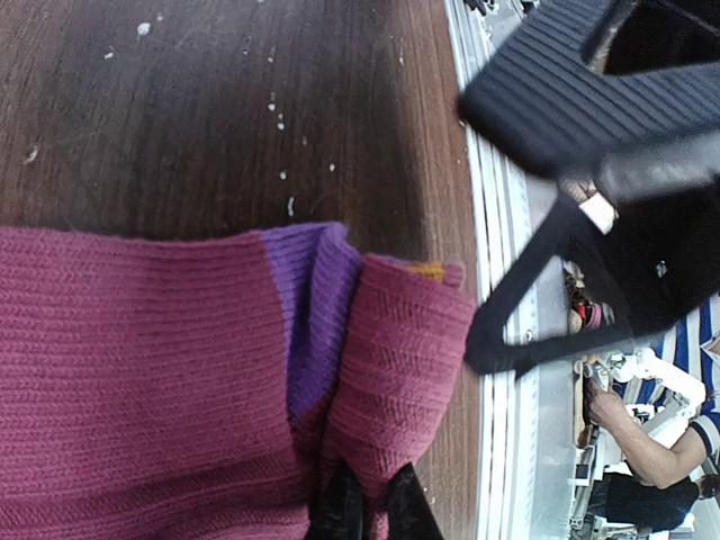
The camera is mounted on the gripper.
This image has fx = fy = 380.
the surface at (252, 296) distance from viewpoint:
8 cm.
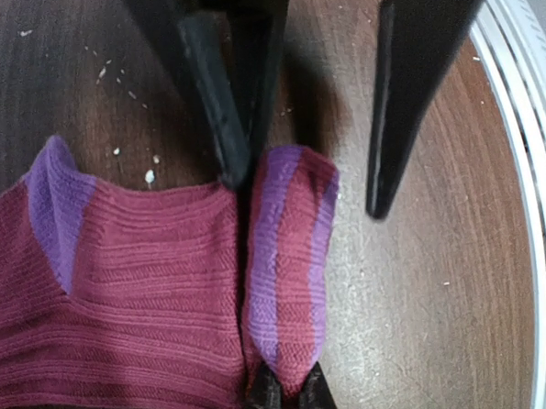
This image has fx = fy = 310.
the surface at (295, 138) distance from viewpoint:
11 cm.
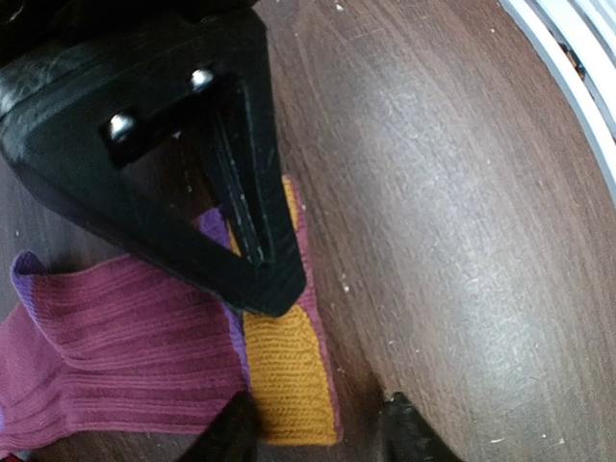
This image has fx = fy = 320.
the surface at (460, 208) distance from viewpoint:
10 cm.
